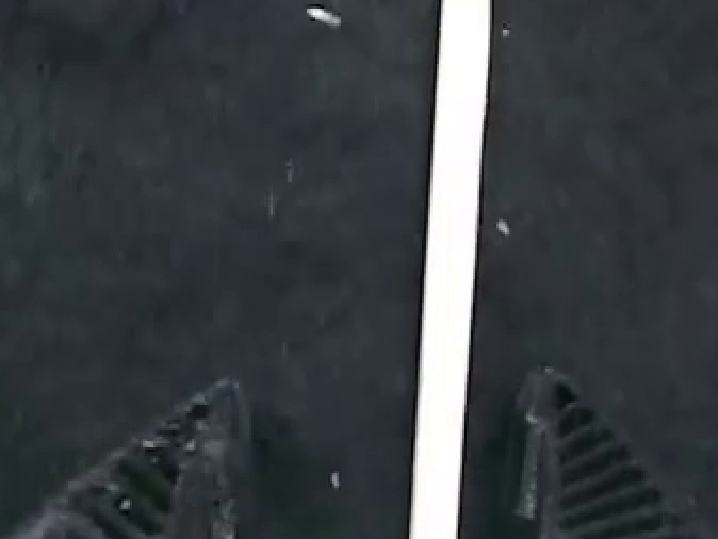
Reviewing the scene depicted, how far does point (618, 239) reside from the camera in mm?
131

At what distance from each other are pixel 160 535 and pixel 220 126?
5.6 centimetres

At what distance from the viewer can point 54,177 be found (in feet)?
0.423

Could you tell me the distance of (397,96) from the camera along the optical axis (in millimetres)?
130

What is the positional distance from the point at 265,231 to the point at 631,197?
49 millimetres

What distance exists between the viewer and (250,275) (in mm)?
130

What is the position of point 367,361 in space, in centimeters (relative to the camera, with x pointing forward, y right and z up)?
(13.1, 0.1, -1.2)

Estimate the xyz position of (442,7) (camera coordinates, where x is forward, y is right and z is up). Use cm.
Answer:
(13.0, 1.1, 3.5)

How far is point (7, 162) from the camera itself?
12.9 cm

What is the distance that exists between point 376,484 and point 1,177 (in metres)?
0.065

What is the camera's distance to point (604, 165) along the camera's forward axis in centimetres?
13.1

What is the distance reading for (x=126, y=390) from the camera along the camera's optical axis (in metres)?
0.130

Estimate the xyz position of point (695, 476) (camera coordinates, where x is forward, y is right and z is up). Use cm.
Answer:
(13.2, 4.6, -2.8)

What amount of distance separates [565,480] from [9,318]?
2.96 inches

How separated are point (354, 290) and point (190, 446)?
0.032 metres

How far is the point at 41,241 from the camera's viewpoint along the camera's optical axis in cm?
12.9

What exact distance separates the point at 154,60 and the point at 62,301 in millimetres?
35

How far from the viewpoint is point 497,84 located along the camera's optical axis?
0.130m
